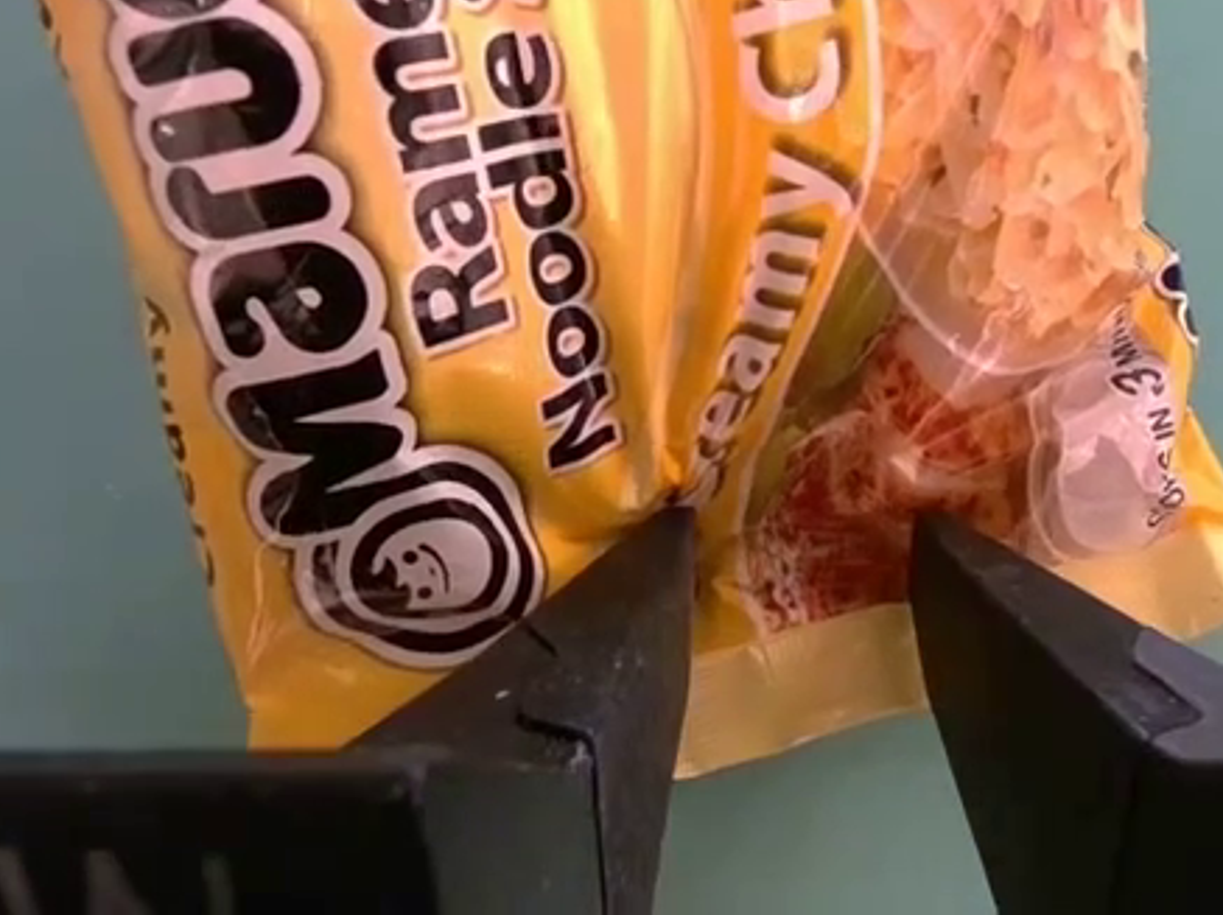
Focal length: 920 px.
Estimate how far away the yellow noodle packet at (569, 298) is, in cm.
8.6
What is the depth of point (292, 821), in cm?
3.5
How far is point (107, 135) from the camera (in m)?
0.065
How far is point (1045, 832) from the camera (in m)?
0.074
